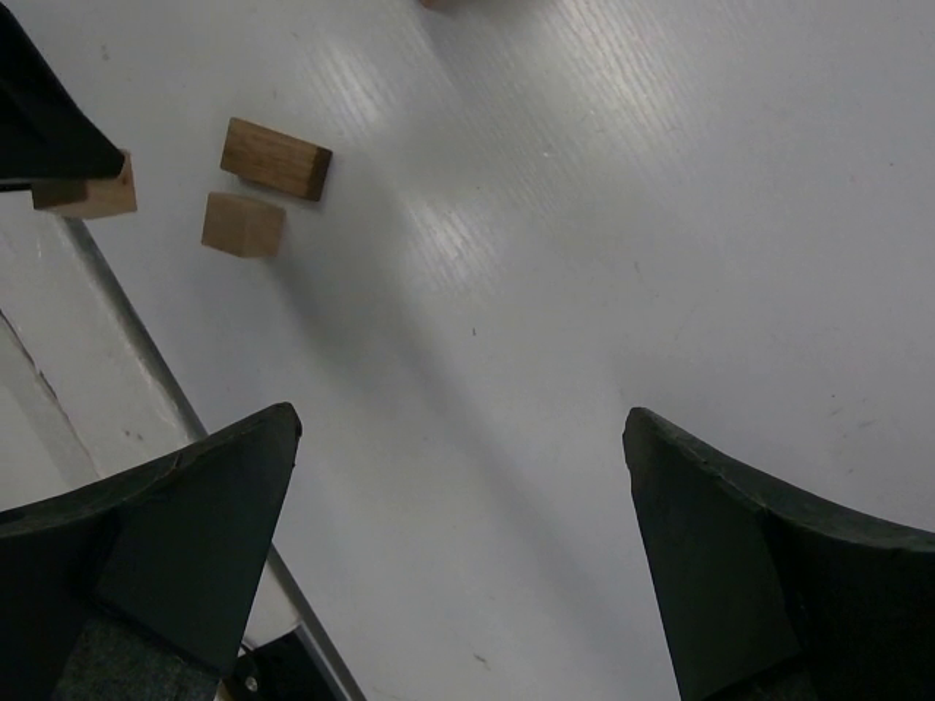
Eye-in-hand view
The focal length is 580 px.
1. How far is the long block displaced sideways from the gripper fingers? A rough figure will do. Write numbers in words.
Left by one hundred eight millimetres.
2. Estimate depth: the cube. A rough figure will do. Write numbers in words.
Three hundred seven millimetres.
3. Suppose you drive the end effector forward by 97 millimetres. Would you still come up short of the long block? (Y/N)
Y.
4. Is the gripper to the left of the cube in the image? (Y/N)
N.
